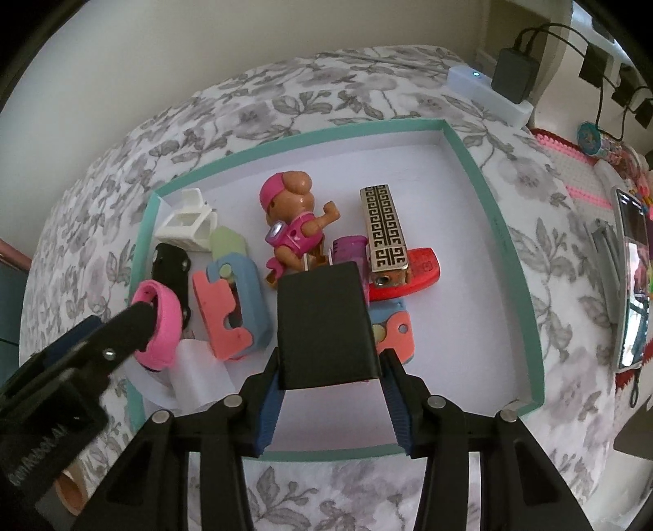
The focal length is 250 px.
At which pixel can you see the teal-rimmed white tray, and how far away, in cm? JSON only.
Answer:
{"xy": [491, 212], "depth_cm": 14.6}

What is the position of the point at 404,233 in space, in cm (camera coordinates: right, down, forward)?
(5.3, -3.9, 17.2)

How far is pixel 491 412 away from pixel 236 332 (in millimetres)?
176

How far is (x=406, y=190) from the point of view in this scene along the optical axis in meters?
0.183

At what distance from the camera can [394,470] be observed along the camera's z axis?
129mm

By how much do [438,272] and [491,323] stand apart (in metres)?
0.055

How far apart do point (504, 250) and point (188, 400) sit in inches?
8.72

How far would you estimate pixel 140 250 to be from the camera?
0.604 feet

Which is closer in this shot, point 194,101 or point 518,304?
point 518,304

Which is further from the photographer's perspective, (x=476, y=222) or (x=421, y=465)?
(x=476, y=222)

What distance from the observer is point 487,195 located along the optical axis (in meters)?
0.147

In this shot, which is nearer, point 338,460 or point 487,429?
point 487,429

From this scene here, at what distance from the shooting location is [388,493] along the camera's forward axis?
0.124m

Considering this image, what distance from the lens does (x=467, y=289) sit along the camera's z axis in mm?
153

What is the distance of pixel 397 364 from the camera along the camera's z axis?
0.098 metres

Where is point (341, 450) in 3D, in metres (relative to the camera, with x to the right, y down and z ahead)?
(0.006, 0.094, 0.123)

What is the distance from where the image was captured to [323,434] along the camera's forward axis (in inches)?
5.59

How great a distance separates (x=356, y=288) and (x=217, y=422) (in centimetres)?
7.4

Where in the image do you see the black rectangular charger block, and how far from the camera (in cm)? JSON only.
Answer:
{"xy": [325, 324], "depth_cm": 10.1}
